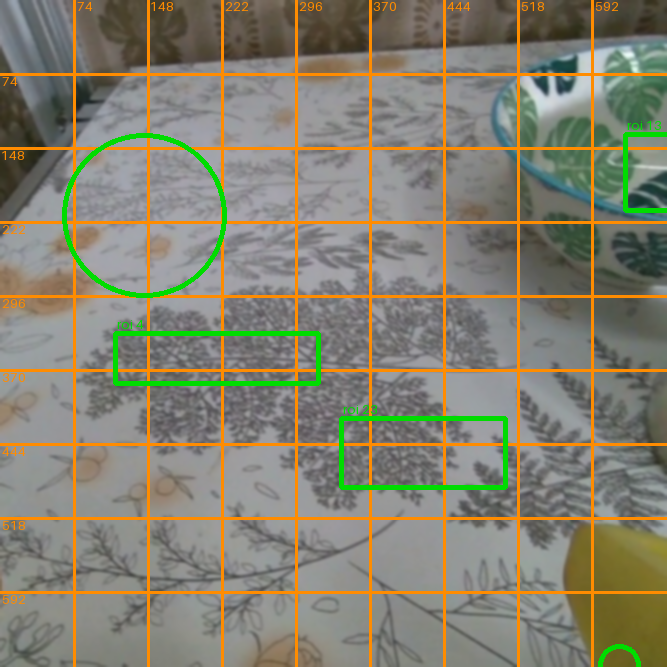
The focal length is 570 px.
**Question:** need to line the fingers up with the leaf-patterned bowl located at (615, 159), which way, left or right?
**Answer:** With respect to the fingers, the leaf-patterned bowl located at (615, 159) is located on the right.

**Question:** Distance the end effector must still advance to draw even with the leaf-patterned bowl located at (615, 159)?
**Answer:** Depth-wise, along the approach, the leaf-patterned bowl located at (615, 159) lies in front of the fingers by 7.1 in.

